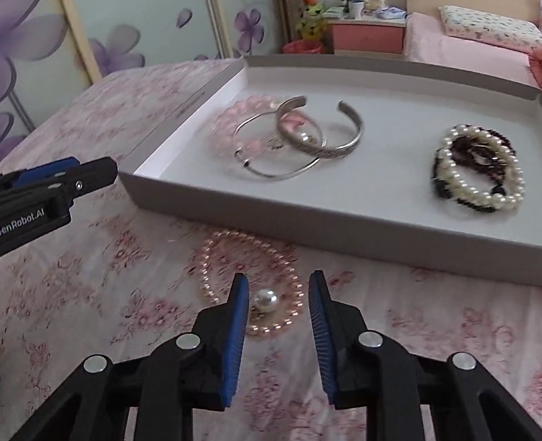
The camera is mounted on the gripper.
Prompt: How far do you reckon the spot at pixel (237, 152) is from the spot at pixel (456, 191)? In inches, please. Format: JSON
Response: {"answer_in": 6}

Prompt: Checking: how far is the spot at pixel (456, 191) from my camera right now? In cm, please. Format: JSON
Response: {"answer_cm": 17}

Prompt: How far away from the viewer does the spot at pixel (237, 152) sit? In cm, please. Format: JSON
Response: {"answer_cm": 22}

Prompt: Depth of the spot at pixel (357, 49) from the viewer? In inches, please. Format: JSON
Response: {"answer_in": 64}

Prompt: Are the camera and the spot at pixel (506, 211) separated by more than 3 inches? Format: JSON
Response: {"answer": true}

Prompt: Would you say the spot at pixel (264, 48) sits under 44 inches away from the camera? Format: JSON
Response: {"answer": false}

